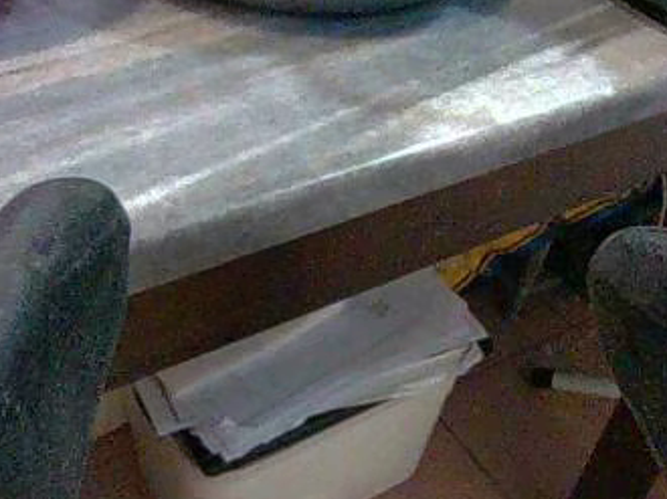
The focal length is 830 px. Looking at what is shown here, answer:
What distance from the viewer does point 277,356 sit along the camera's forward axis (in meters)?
0.735

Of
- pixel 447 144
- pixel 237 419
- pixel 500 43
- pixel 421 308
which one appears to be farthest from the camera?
pixel 421 308

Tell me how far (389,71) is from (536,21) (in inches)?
2.53

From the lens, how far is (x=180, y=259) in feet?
0.592

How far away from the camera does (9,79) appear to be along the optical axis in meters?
0.212

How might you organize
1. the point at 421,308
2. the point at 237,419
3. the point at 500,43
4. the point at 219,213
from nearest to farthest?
the point at 219,213 < the point at 500,43 < the point at 237,419 < the point at 421,308

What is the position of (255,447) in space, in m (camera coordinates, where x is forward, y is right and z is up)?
(0.701, -0.065, -0.165)

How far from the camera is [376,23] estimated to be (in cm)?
25.9

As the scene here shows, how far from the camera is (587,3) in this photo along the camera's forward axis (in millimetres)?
279

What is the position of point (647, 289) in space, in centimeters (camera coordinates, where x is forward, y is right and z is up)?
(9.3, 3.5, -0.4)

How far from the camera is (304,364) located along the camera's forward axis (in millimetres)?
735

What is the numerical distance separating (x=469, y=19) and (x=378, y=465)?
693 millimetres

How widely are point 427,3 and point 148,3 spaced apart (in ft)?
0.299

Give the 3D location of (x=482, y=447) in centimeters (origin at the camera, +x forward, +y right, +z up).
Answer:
(101.8, 17.9, -23.8)

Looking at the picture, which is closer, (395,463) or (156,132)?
(156,132)

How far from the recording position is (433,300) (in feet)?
2.689

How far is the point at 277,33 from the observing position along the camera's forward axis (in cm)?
24.6

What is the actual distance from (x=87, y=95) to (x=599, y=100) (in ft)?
0.473

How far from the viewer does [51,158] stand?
18.8 centimetres

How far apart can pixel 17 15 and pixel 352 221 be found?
0.120 metres

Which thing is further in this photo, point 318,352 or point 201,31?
point 318,352

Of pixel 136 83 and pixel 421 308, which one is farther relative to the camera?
pixel 421 308

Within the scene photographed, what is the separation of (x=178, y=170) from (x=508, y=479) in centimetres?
88.2
